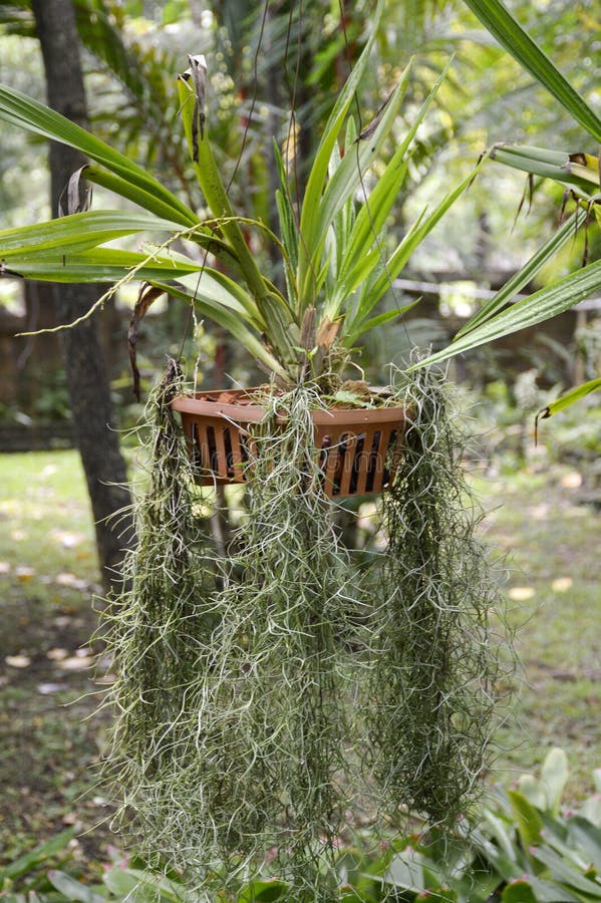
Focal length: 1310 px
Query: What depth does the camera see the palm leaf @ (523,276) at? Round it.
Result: 1.5 metres
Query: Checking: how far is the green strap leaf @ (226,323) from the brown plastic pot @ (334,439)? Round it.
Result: 0.2 metres
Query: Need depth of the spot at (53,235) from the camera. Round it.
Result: 1.4 metres
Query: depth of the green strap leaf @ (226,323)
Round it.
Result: 1.5 metres
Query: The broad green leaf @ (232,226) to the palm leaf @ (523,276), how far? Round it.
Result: 0.3 metres
